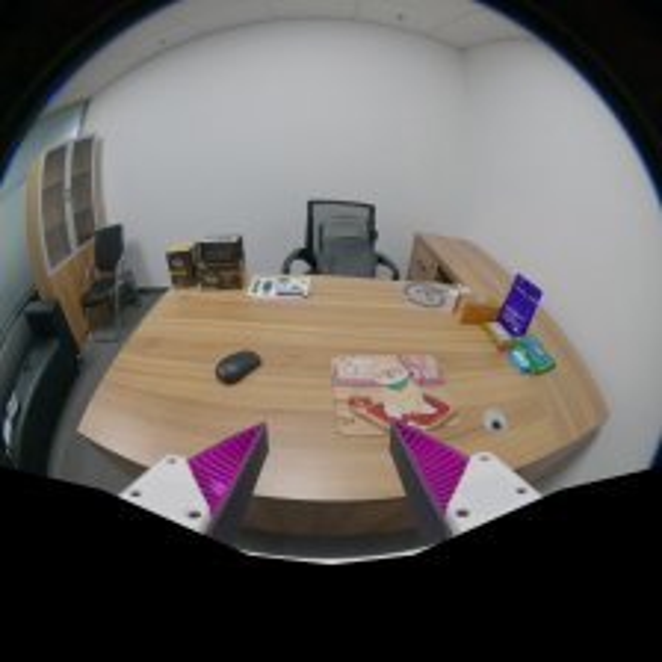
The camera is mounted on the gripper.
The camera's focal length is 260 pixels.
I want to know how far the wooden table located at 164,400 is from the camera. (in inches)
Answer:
Its depth is about 17.6 inches.
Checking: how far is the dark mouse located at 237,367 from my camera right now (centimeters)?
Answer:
51.3 centimeters or so.
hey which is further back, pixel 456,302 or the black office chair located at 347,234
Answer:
The black office chair located at 347,234, it's more distant.
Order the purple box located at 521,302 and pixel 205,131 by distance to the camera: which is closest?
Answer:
Pretty sure it's the purple box located at 521,302.
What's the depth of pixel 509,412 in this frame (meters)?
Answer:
Somewhere near 0.484 meters.
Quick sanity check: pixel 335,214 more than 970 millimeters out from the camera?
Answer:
Yes
